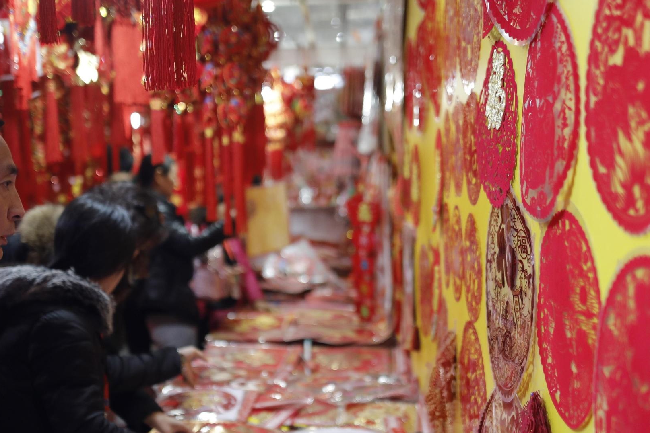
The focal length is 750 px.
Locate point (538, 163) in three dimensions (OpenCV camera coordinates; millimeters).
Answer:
(339, -82, 1212)

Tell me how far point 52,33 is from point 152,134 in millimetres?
2054

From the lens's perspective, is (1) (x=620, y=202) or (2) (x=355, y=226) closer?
(1) (x=620, y=202)

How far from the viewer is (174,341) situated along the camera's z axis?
12.6 feet

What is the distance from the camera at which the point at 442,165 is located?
2.37 metres

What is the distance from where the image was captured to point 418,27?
2.91m

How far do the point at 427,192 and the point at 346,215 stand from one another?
4.67 m

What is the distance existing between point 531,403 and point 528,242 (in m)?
0.27

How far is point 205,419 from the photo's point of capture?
257 cm

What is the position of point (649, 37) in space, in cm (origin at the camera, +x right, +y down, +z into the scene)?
(34, -19, 81)

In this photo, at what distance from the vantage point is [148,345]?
3.92 metres

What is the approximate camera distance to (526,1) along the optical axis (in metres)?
1.28

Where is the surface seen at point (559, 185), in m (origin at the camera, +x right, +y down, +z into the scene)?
(0.34, -0.04, 1.11)

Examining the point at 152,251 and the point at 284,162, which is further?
the point at 284,162

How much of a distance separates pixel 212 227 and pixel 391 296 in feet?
3.43

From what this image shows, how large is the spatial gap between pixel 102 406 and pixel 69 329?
0.20 m

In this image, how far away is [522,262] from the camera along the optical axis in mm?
1338

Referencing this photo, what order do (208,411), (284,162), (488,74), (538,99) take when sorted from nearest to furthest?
(538,99), (488,74), (208,411), (284,162)

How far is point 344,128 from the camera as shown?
25.5ft

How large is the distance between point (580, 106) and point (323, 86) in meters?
8.87

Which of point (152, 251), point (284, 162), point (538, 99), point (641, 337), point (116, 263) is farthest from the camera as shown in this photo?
point (284, 162)

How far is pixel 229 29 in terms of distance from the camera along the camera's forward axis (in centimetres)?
410

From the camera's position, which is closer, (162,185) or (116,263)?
(116,263)
